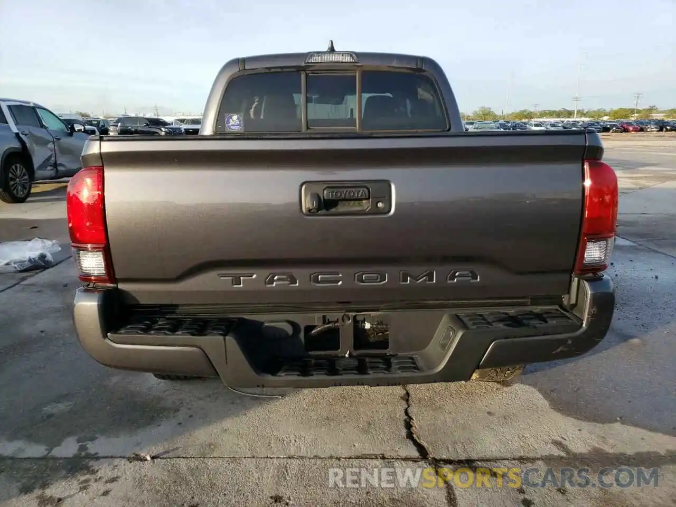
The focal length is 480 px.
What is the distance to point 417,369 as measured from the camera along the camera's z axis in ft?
7.45

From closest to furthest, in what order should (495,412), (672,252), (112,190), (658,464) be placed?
(112,190), (658,464), (495,412), (672,252)

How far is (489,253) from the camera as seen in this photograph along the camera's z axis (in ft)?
7.27

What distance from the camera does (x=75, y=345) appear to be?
3945 millimetres

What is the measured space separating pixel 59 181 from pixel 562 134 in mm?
16941

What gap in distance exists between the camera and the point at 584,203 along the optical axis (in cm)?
217

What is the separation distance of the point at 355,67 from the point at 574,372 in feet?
8.71

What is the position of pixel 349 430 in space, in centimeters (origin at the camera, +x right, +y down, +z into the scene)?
(7, 102, 279)

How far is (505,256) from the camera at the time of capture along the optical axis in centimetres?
223

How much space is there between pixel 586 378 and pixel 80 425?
331 centimetres

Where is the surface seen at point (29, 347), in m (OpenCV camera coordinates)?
(-2.48, 0.76, 3.90)

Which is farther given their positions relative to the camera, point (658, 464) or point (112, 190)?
point (658, 464)

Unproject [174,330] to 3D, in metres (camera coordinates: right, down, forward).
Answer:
(-0.74, 0.35, 2.20)

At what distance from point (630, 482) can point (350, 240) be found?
1826 mm

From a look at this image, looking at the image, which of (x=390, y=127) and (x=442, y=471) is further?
(x=390, y=127)

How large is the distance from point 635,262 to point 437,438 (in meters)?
4.75

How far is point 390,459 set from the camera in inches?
99.8

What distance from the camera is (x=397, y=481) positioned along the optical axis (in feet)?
7.82

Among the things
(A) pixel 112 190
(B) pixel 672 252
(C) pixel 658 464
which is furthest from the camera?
(B) pixel 672 252

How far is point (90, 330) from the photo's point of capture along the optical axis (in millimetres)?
2197

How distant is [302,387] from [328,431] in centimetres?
68

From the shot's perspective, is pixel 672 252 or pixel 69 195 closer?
pixel 69 195

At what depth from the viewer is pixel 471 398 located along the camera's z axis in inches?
123
